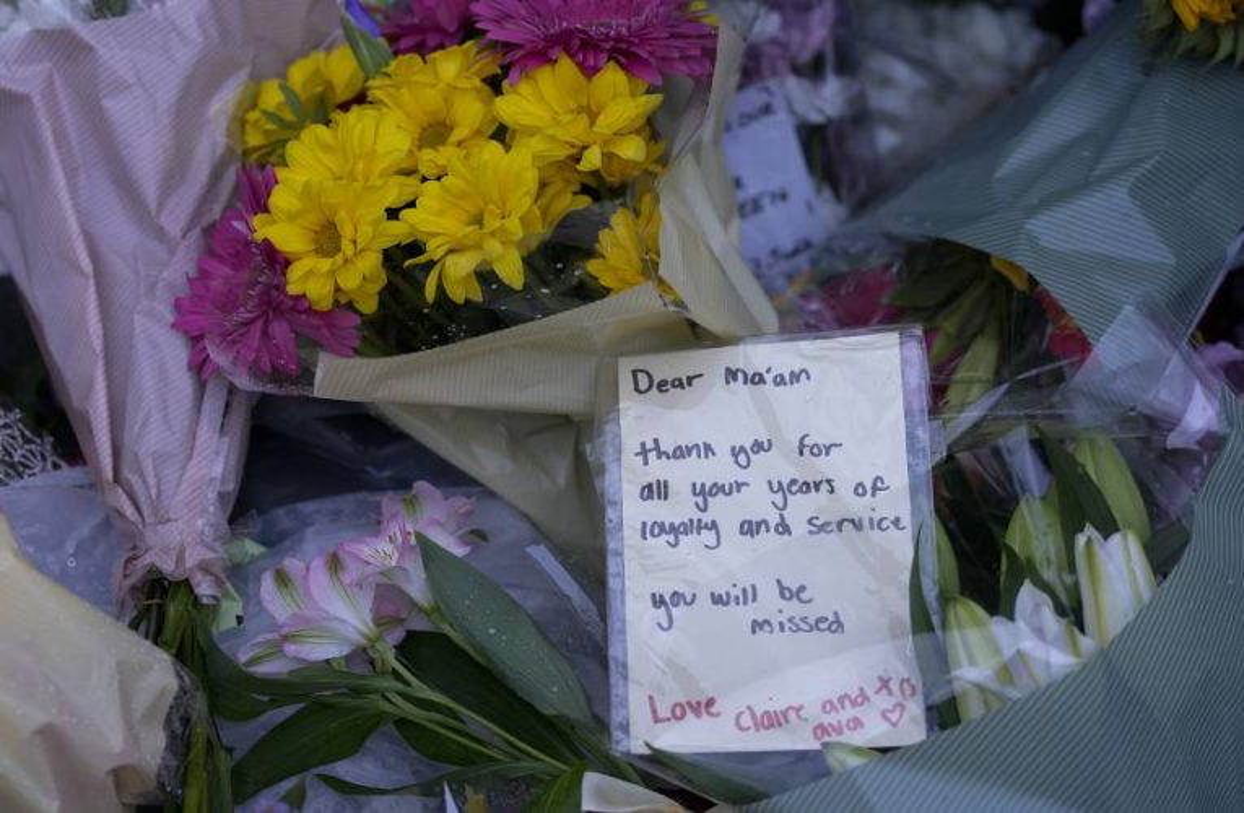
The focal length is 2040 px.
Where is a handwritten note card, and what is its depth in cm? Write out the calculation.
Position in the image: (768, 548)
Edges: (765, 343), (771, 750)
Apparent span = sqrt((771 - 765)^2 + (750 - 343)^2) = 407 px
Actual span ≈ 14.3 cm
Distance = focal length * actual span / apparent span = 2040 * 14.3 / 407 = 71.7 cm
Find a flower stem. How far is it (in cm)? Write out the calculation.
Position in the image: (472, 716)
Edges: (384, 654), (565, 771)
Apparent span = sqrt((565 - 384)^2 + (771 - 654)^2) = 216 px
Actual span ≈ 7.5 cm
Distance = focal length * actual span / apparent span = 2040 * 7.5 / 216 = 70.8 cm
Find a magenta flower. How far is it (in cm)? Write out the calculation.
Position in the image: (252, 298)
Edges: (238, 171), (282, 376)
Apparent span = sqrt((282 - 238)^2 + (376 - 171)^2) = 210 px
Actual span ≈ 7.8 cm
Distance = focal length * actual span / apparent span = 2040 * 7.8 / 210 = 75.8 cm
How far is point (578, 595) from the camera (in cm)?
76.6
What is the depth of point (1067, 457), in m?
0.726
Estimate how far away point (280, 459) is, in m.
0.876
